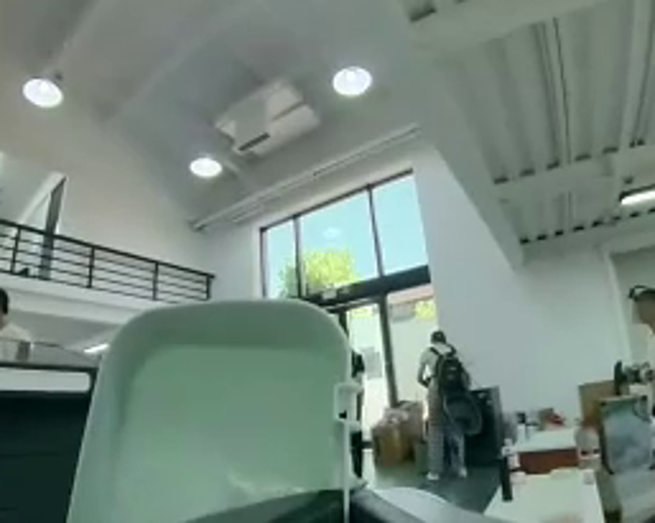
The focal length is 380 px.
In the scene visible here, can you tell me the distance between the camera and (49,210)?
5225mm

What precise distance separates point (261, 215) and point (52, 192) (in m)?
3.582

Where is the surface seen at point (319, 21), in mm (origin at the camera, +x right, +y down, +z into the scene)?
(-119, -3060, 4575)

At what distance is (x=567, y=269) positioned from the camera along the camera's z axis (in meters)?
4.500

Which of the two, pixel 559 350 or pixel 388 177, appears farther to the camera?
pixel 388 177

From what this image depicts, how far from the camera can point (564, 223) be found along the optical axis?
4.232 metres

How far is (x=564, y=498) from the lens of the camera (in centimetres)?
108.6

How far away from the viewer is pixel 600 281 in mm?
4258

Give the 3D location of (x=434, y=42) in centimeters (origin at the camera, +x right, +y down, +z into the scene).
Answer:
(47.9, -102.1, 164.0)

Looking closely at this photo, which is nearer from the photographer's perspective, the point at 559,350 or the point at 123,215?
the point at 559,350

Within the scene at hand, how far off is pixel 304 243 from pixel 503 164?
432.5cm

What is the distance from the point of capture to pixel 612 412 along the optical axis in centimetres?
323.3

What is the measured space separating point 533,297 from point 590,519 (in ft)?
13.877

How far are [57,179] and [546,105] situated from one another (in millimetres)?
6356

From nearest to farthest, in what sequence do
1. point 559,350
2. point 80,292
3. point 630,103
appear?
1. point 630,103
2. point 559,350
3. point 80,292

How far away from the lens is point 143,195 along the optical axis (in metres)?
6.374

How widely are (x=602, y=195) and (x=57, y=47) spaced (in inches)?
268.74

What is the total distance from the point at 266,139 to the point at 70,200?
308.2cm

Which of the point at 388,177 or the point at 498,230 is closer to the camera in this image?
the point at 498,230

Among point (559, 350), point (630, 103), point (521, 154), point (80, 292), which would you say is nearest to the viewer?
point (630, 103)

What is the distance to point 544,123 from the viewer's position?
8.082 feet

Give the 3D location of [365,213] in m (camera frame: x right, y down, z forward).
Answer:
(0.629, -0.812, 6.384)

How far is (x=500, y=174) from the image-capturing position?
10.305 feet
